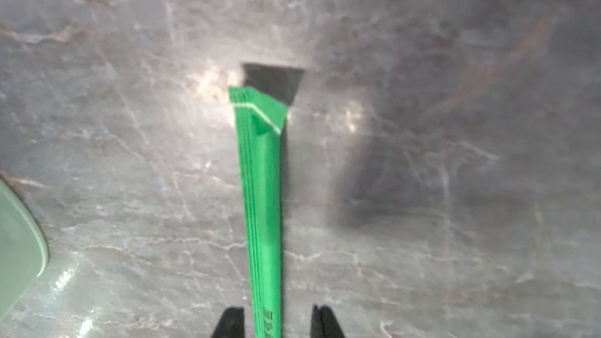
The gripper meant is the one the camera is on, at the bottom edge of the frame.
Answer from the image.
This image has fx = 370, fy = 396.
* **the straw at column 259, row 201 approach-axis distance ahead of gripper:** 0.7 inches
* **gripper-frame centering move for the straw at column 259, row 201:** 0.2 inches to the left, 1.0 inches up
